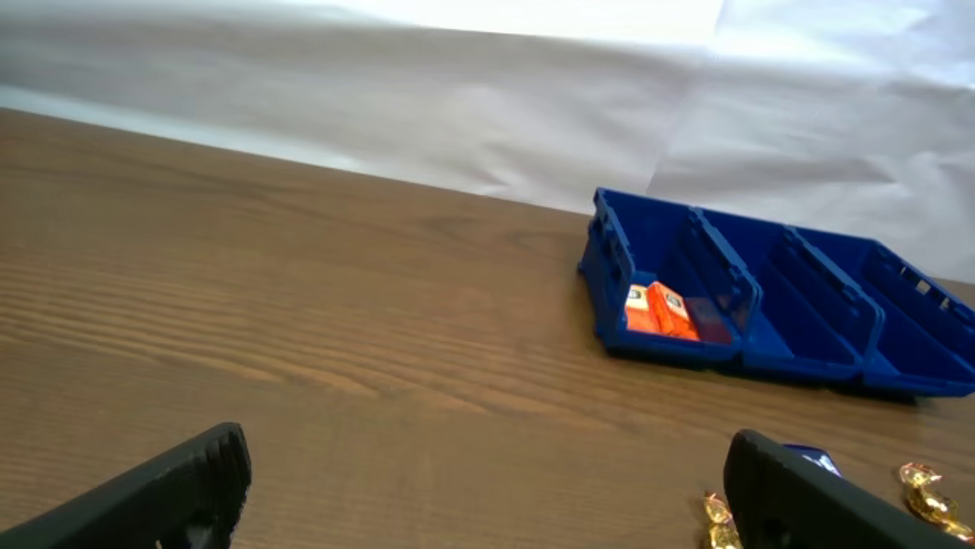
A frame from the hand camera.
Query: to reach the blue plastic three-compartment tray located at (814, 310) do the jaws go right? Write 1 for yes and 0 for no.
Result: 1
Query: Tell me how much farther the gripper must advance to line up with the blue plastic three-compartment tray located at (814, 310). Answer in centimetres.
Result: 31 cm.
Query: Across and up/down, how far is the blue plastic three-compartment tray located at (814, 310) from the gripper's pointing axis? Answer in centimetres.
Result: 27 cm right; 14 cm down.
